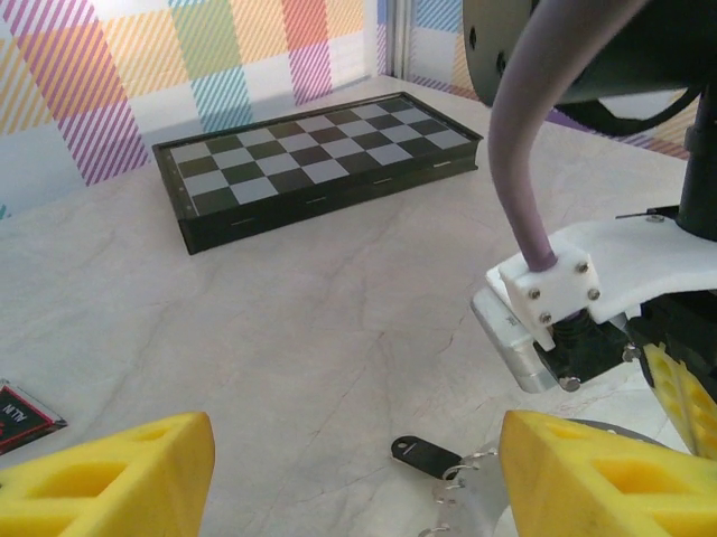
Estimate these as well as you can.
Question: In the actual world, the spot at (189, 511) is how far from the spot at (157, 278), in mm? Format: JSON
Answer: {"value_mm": 361}

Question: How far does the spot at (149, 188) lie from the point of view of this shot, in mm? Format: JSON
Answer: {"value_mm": 533}

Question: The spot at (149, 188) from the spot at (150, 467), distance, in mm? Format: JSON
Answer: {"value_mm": 529}

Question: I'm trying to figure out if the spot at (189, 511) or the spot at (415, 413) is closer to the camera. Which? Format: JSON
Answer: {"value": "spot at (189, 511)"}

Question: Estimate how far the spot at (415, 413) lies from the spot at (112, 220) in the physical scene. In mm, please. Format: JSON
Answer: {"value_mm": 388}

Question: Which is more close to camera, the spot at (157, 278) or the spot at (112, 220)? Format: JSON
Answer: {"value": "spot at (157, 278)"}

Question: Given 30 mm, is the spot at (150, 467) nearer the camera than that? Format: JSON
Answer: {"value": false}

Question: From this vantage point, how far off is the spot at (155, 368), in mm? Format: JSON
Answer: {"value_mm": 331}

